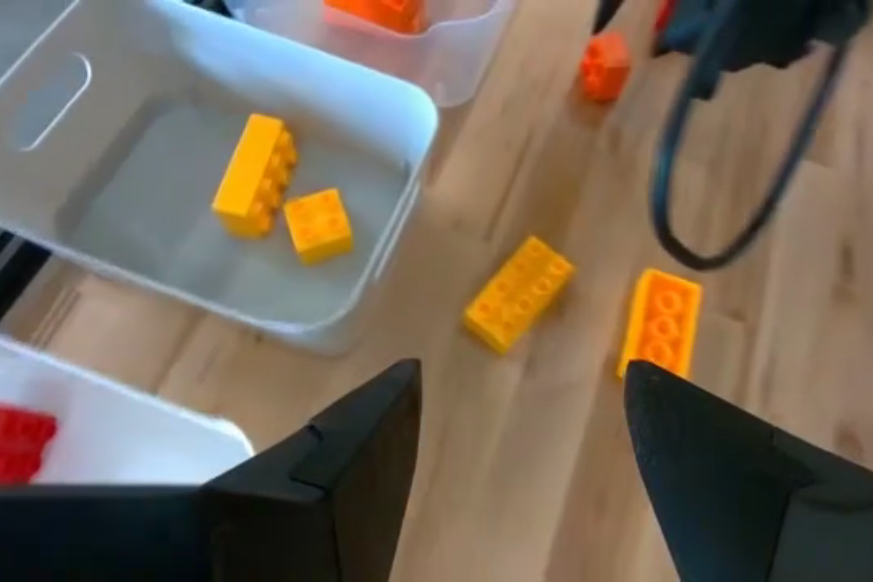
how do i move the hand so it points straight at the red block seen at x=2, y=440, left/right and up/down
22.5 cm to the left and 8.4 cm down
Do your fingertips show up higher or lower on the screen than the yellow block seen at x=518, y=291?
lower
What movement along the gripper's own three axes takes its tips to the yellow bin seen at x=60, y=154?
23.6 cm to the left, 3.2 cm up and 18.6 cm forward
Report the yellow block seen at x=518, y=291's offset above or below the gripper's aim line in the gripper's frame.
4.3 cm down
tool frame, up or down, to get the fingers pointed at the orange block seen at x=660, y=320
down
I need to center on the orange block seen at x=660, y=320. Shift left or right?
right
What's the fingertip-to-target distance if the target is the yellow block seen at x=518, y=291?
18.6 cm
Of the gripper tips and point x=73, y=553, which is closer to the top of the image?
the gripper tips
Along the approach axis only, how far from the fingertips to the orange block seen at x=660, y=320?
17.8 cm
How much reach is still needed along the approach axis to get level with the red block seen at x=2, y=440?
9.8 cm
